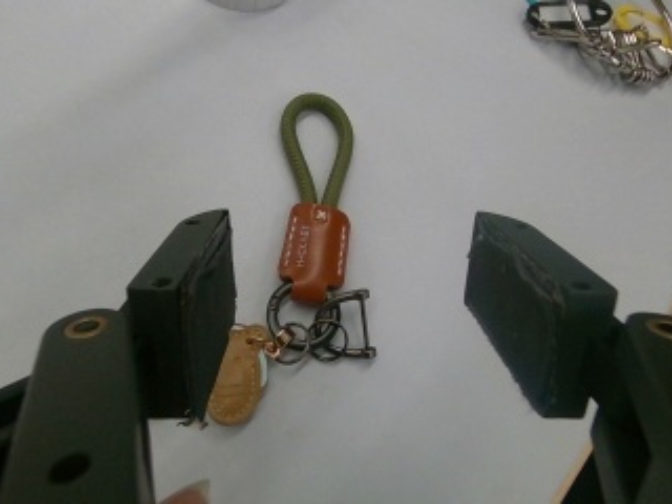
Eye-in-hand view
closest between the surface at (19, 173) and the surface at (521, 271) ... surface at (521, 271)
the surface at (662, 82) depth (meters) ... 0.280
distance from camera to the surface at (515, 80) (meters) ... 0.255
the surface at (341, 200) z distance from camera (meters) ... 0.201
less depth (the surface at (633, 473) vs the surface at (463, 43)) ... surface at (633, 473)
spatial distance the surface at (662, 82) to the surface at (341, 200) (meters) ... 0.226
